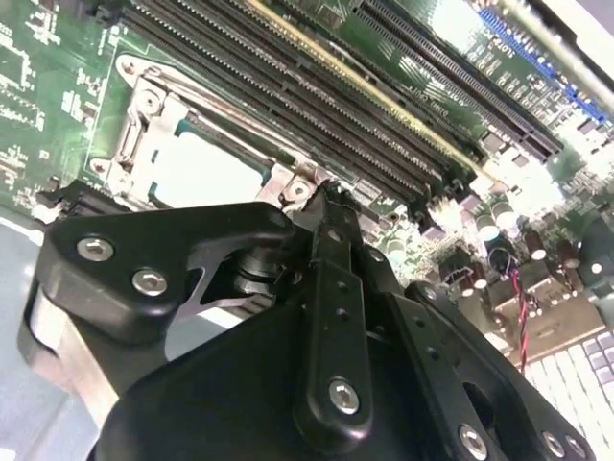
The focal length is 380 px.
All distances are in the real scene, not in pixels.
Input: How far is pixel (x=165, y=100) away from pixel (x=514, y=237)? A rough figure will do.
Output: 16 centimeters
Input: closer one? pixel (x=113, y=241) / pixel (x=165, y=100)
Output: pixel (x=113, y=241)
Input: From this vantage point, how far off is pixel (x=183, y=263)? A rough figure will do.
Output: 8 centimeters
Input: Has pixel (x=514, y=237) got more than 12 centimeters of space between it and the camera? Reply YES or NO.
Output: YES
Input: Depth of pixel (x=448, y=270) from the viewer? A rough figure will do.
Output: 18 centimeters
Input: Estimate how far from the lens pixel (x=507, y=244) is. A rough figure will do.
Output: 17 centimeters
Input: how far away is pixel (x=565, y=336) from the camera in this shot
A rough figure will do.
Output: 16 centimeters
